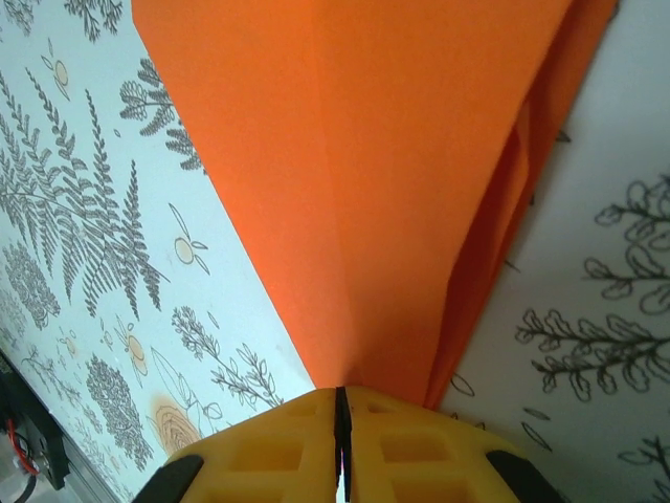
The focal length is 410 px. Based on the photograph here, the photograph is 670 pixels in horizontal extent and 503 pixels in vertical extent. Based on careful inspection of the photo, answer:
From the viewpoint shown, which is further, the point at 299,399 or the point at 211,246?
the point at 211,246

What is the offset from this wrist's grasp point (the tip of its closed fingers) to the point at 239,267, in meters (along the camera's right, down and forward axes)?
(-0.026, -0.031, 0.011)

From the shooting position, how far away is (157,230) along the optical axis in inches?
4.83

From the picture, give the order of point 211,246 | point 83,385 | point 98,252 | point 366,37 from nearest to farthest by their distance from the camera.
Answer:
point 366,37 → point 211,246 → point 98,252 → point 83,385

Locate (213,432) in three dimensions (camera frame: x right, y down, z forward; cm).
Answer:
(-4.4, 6.3, 14.1)

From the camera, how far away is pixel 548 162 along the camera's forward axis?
0.06 meters

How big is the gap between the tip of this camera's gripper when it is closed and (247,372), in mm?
36

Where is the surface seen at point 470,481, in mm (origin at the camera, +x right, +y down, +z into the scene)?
(19, 32, 57)

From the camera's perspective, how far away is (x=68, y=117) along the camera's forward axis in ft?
0.45

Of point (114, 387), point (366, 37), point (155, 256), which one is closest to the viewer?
point (366, 37)

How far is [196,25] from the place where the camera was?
8.5cm

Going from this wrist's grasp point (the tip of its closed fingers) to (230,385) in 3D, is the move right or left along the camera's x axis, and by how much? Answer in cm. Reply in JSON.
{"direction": "left", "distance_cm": 3.4}

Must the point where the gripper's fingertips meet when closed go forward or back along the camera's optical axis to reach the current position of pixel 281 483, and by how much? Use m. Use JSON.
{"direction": "back", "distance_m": 0.036}

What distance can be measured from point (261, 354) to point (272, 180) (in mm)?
50

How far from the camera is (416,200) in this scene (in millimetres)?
67

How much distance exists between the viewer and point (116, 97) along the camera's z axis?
0.12m

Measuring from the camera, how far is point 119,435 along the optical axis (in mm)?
207

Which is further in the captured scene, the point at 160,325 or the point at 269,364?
the point at 160,325

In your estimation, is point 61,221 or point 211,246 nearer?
point 211,246

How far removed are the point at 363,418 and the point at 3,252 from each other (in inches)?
10.28

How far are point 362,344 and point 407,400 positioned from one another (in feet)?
0.05

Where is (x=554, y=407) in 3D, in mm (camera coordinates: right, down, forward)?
(35, 25, 65)

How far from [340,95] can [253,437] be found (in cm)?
5.9

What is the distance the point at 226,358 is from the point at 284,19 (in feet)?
0.30

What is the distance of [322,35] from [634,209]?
53 millimetres

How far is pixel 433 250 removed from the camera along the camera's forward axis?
0.222 ft

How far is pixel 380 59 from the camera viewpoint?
2.46 inches
